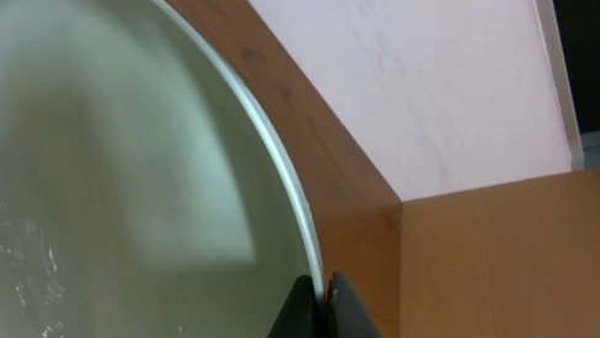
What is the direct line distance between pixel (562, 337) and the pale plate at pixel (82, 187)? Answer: I'd say 734 millimetres.
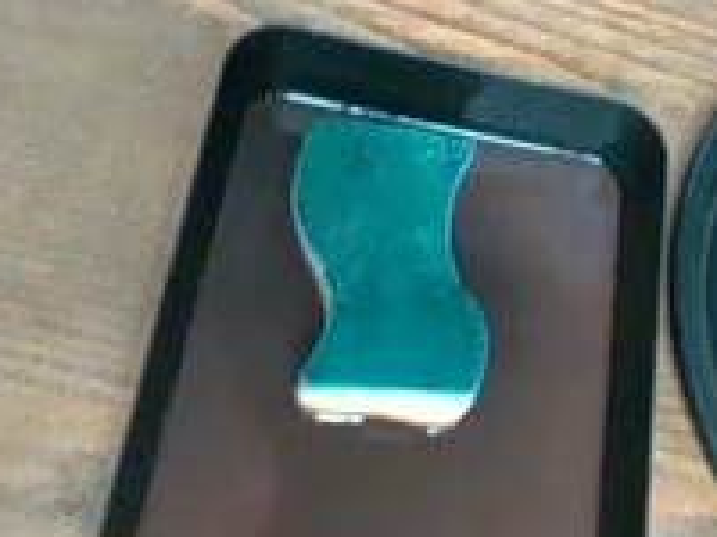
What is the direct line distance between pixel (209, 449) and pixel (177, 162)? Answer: I'd say 124 millimetres.
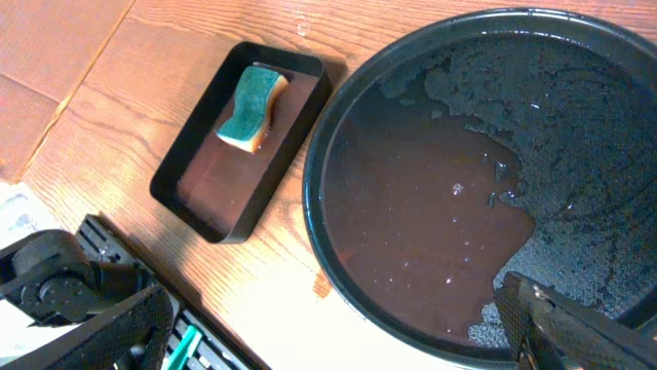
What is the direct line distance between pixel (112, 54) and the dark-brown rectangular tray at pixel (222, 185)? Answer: I'd say 555 millimetres.
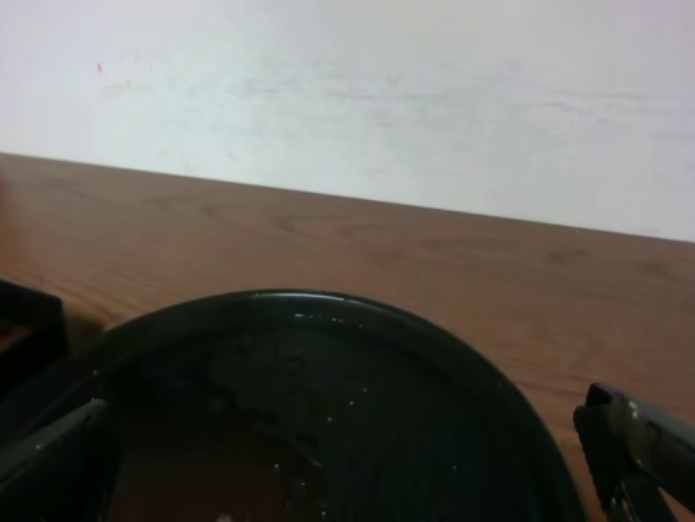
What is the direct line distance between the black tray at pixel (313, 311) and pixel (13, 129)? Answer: I'd say 797 millimetres.
